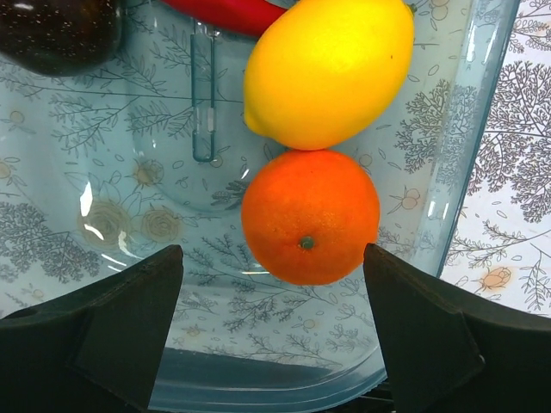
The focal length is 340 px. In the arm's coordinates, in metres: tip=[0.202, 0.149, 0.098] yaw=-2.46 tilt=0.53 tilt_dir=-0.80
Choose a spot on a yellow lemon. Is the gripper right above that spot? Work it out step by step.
Yellow lemon: at (328, 66)
Going straight down, the gripper lands at: (274, 241)
Error right in the picture ≈ 0.022 m
Error up in the picture ≈ 0.078 m
Picture right, in the arm's axes = (cos(yaw), sin(yaw)) = (cos(-2.46), sin(-2.46)) = (-0.777, -0.630)
Picture up, in the arm's axes = (-sin(yaw), cos(yaw)) = (0.630, -0.777)
Move = error right * picture right + error up * picture up = 0.022 * (-0.777, -0.630) + 0.078 * (0.630, -0.777) = (0.032, -0.074) m
Target = tip + move = (0.202, 0.149) + (0.032, -0.074) = (0.234, 0.075) m
Distance to move = sqrt(0.032^2 + (-0.074)^2) = 0.081 m
Lined up (within 0.02 m)? 0.081 >= 0.02, so no
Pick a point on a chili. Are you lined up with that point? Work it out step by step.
Chili: at (247, 17)
Going straight down, the gripper lands at: (274, 241)
Error right in the picture ≈ -0.016 m
Error up in the picture ≈ 0.101 m
Picture right, in the arm's axes = (cos(yaw), sin(yaw)) = (cos(-2.46), sin(-2.46)) = (-0.777, -0.630)
Picture up, in the arm's axes = (-sin(yaw), cos(yaw)) = (0.630, -0.777)
Move = error right * picture right + error up * picture up = -0.016 * (-0.777, -0.630) + 0.101 * (0.630, -0.777) = (0.076, -0.068) m
Target = tip + move = (0.202, 0.149) + (0.076, -0.068) = (0.278, 0.081) m
Distance to move = sqrt(0.076^2 + (-0.068)^2) = 0.102 m
Lined up (within 0.02 m)? 0.102 >= 0.02, so no
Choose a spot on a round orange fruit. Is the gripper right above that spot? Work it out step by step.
Round orange fruit: at (311, 212)
Going straight down, the gripper lands at: (274, 241)
Error right in the picture ≈ 0.016 m
Error up in the picture ≈ 0.015 m
Picture right, in the arm's axes = (cos(yaw), sin(yaw)) = (cos(-2.46), sin(-2.46)) = (-0.777, -0.630)
Picture up, in the arm's axes = (-sin(yaw), cos(yaw)) = (0.630, -0.777)
Move = error right * picture right + error up * picture up = 0.016 * (-0.777, -0.630) + 0.015 * (0.630, -0.777) = (-0.003, -0.022) m
Target = tip + move = (0.202, 0.149) + (-0.003, -0.022) = (0.199, 0.127) m
Distance to move = sqrt((-0.003)^2 + (-0.022)^2) = 0.022 m
Lined up (within 0.02 m)? 0.022 >= 0.02, so no
